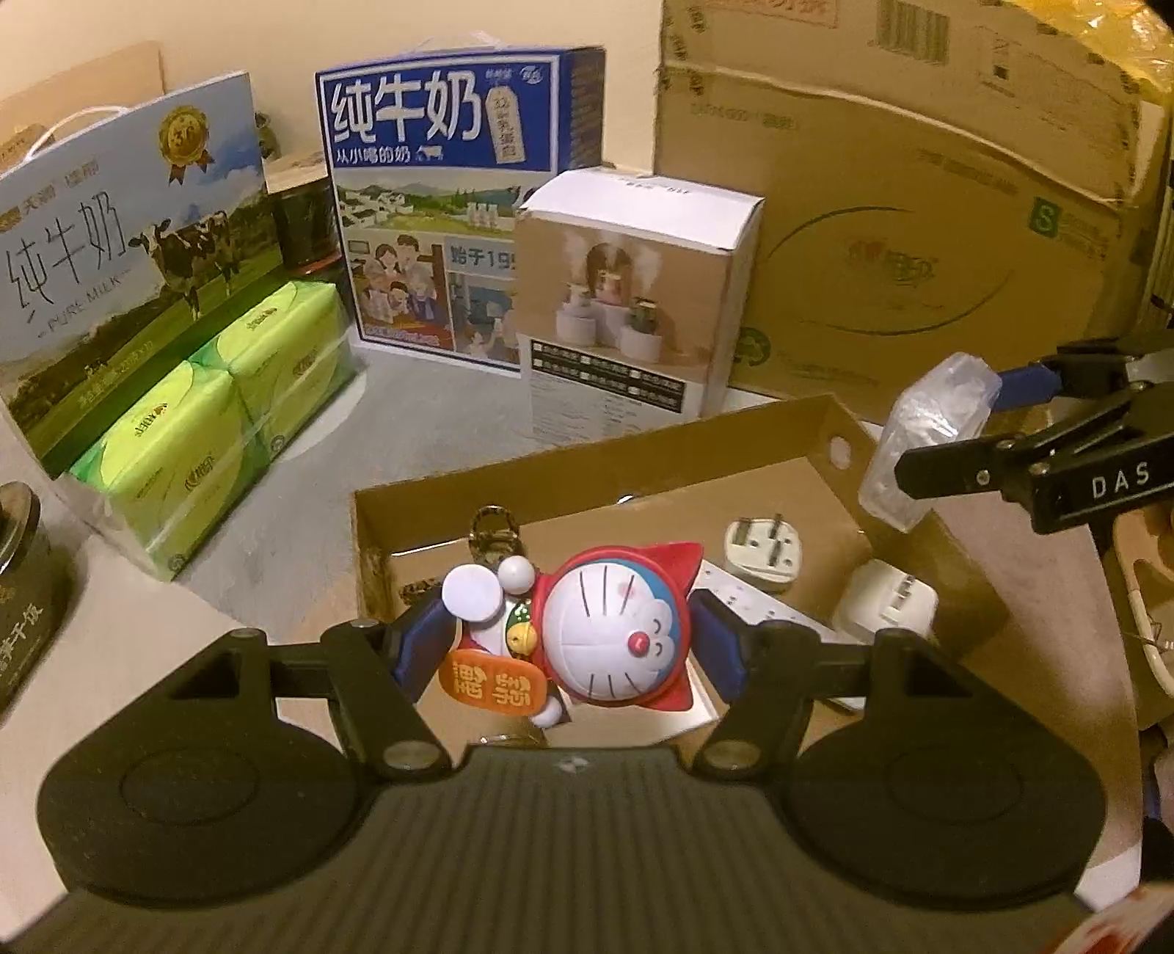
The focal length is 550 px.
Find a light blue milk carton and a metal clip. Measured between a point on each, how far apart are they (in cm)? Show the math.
Light blue milk carton: at (125, 243), depth ≈ 25.5 cm
Metal clip: at (496, 525), depth ≈ 32.7 cm
Difference across the image ≈ 31.8 cm
Depth difference = 32.7 − 25.5 = 7.2 cm
Distance = √(difference across the image² + depth difference²) = √(31.8² + 7.2²) = 32.6 cm
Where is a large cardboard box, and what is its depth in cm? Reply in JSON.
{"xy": [918, 221], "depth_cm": 31.6}
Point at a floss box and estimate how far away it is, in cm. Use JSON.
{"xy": [929, 441], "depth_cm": 17.3}
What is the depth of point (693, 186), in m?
0.350
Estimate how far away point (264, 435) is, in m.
0.379
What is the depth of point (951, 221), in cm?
30.4
